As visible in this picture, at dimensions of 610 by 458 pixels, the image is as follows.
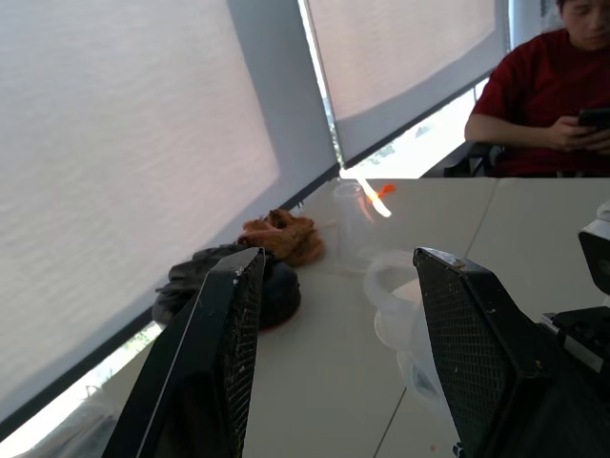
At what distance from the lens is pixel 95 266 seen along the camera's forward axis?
2.362 feet

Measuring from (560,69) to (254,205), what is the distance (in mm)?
976

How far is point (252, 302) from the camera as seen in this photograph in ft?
0.281

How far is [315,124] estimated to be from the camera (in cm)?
117.0

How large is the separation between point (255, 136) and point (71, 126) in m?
0.437

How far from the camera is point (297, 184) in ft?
3.740

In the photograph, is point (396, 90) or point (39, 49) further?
point (396, 90)

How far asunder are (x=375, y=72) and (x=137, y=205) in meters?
0.921

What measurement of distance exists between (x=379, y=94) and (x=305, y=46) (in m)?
0.376

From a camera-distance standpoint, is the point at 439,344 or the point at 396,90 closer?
the point at 439,344

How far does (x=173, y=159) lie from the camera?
826mm

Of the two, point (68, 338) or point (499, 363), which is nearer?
point (499, 363)

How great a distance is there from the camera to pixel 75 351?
0.709 metres

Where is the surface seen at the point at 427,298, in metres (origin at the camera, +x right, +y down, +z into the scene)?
(0.033, 0.018, 0.100)

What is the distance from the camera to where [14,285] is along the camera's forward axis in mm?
624

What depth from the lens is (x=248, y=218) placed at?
1006 millimetres

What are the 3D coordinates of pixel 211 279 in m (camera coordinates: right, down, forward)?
(-0.019, 0.010, 0.076)
